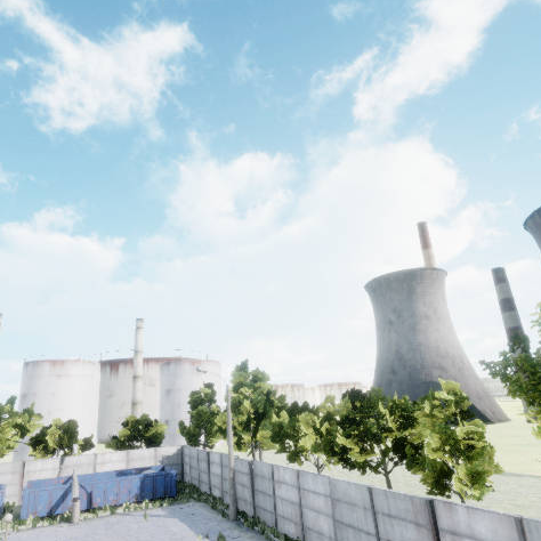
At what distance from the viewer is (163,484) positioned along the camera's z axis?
29695 mm

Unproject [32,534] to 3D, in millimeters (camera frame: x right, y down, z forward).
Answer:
(-15788, 17652, 21680)

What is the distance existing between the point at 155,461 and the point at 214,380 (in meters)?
37.1

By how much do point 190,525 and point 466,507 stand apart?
60.1ft

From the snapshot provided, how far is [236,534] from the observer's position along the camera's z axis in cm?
2035

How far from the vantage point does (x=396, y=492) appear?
13.8 m

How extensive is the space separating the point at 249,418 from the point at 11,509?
2123 cm

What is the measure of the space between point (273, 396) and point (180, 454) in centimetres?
1195

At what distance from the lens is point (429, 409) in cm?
1836

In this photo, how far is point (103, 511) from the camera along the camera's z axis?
2591cm

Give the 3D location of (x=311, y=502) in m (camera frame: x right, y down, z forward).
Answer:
(2.08, 12.38, 18.37)

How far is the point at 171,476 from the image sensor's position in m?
30.2

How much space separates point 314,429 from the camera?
24.0m

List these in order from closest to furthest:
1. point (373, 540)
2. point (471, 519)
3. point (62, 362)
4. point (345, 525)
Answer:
point (471, 519)
point (373, 540)
point (345, 525)
point (62, 362)

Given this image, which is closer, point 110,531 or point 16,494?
point 110,531

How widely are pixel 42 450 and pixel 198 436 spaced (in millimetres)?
15488

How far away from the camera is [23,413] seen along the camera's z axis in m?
36.4

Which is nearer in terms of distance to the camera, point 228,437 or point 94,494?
point 228,437

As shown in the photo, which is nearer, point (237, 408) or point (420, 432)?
point (420, 432)

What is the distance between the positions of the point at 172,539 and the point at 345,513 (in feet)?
36.6

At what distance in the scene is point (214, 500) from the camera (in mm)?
26650

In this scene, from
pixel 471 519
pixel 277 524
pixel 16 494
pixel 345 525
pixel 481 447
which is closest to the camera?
pixel 471 519

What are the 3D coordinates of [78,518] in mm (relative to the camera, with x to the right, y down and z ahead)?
(-13886, 18054, 23900)
